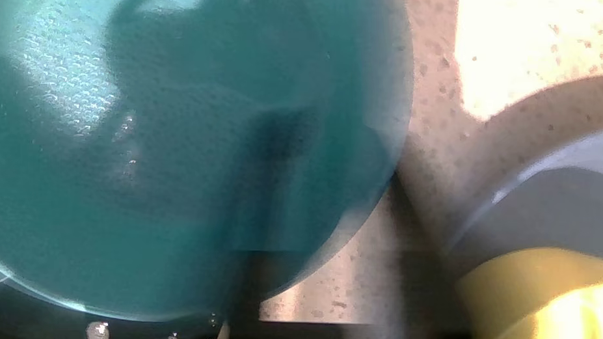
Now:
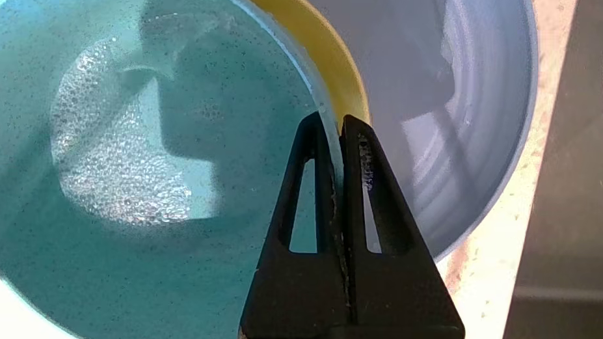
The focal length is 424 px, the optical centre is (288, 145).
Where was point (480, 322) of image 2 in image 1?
out of view
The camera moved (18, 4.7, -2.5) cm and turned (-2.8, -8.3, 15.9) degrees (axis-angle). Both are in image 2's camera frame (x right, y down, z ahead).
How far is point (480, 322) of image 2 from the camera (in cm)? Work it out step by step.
Match in image 1: out of view, so can't triangulate
Depth: about 23.3 cm
